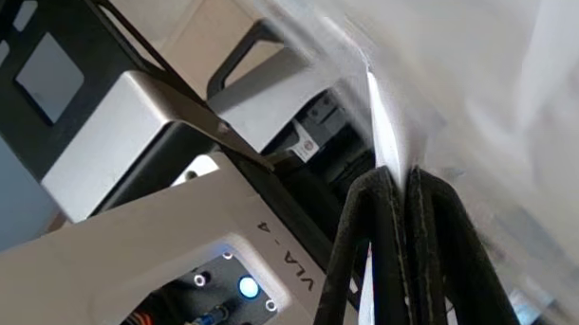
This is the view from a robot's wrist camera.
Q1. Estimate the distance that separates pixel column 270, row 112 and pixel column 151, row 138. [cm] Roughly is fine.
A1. around 41 centimetres

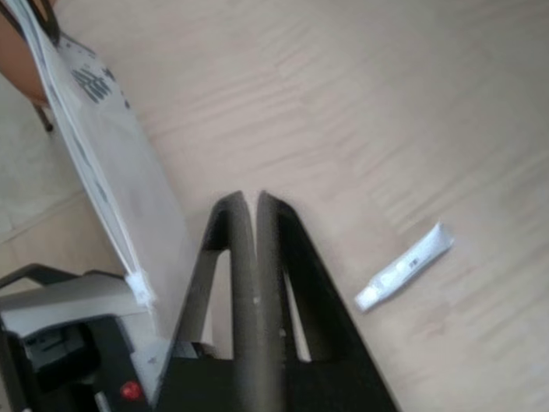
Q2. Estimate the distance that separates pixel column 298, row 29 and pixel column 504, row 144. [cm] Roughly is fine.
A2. around 16 centimetres

